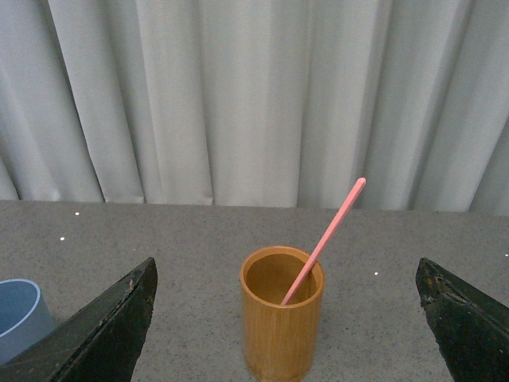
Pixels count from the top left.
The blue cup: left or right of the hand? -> left
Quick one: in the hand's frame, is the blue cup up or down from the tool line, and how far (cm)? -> 17.2 down
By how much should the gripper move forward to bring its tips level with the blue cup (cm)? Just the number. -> 11.5
